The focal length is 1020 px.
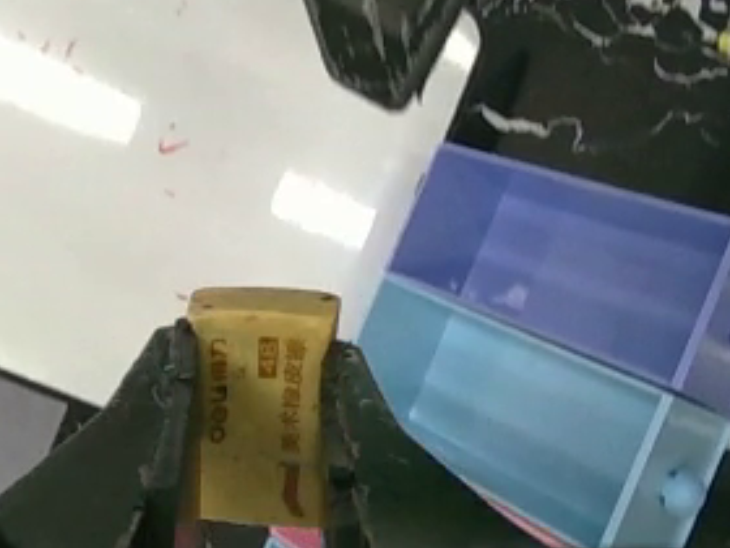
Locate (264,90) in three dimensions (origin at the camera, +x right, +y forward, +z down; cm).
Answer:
(-5.8, 57.4, -10.5)

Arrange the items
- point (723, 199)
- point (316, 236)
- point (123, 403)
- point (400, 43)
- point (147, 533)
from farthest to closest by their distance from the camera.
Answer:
point (316, 236) → point (723, 199) → point (400, 43) → point (123, 403) → point (147, 533)

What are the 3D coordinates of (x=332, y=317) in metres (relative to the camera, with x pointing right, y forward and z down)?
(-0.005, 0.140, 0.006)

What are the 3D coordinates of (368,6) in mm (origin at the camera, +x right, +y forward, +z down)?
(0, 135, -36)

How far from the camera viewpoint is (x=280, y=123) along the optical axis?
576 mm

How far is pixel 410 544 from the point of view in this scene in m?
0.077

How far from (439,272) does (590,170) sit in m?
0.098

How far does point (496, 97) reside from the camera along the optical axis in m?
0.605

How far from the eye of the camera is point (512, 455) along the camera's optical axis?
540mm

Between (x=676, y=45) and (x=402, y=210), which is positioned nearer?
(x=676, y=45)

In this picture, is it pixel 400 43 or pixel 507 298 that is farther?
pixel 507 298

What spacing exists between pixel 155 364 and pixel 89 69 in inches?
18.57

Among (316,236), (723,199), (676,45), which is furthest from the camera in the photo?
(316,236)

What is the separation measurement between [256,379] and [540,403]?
413 millimetres

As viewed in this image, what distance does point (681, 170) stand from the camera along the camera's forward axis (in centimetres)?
52.5

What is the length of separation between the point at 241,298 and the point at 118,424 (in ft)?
0.142

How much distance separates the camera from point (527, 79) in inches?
23.36

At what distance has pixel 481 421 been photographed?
1.820 ft

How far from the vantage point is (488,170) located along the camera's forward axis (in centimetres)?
53.0

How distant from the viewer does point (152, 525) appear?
0.081 meters

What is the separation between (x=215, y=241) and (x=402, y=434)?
47.9 cm

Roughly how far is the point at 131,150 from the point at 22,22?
0.095 m
